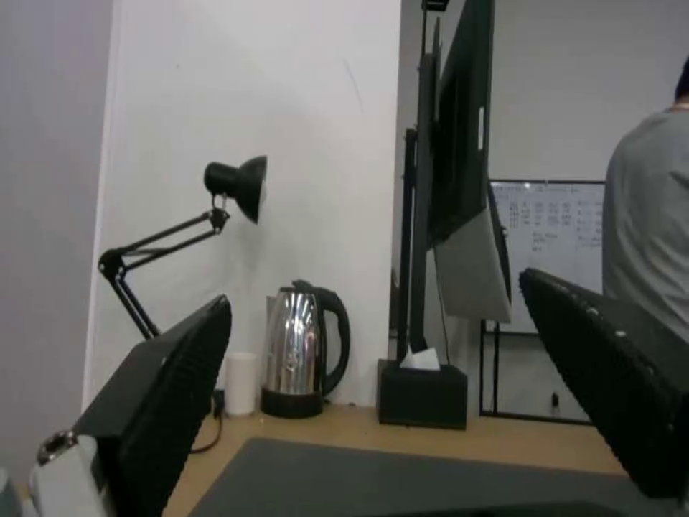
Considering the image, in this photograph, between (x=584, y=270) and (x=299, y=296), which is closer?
(x=299, y=296)

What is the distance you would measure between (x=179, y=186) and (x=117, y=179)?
0.197 metres

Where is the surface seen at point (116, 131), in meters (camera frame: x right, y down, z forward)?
(-0.673, -0.288, 1.017)

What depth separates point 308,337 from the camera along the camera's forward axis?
839mm

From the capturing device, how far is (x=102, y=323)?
1023 millimetres

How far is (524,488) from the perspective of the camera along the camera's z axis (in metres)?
0.569

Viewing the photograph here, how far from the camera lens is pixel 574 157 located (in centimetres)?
275.7

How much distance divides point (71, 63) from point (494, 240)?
1731 mm

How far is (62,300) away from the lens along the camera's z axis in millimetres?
934

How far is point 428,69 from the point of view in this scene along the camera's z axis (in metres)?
1.067

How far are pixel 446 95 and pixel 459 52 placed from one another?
100 millimetres

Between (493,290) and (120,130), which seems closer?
(120,130)

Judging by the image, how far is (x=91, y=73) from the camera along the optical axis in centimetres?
98.6

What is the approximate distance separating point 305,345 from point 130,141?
27.53 inches

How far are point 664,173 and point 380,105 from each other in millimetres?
855

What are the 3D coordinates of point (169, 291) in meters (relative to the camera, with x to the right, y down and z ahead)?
(-0.499, 0.063, 0.986)

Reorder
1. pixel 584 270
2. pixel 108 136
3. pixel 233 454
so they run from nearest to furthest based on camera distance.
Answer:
pixel 233 454 → pixel 108 136 → pixel 584 270

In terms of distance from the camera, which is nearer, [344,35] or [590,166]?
[344,35]

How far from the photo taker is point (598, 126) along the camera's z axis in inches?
108.30

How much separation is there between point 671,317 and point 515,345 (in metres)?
1.826

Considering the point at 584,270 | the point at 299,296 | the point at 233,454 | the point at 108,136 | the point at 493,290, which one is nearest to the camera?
the point at 233,454

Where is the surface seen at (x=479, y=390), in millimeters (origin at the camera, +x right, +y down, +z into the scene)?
(1077, 769, 2768)

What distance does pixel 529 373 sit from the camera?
272.3 centimetres
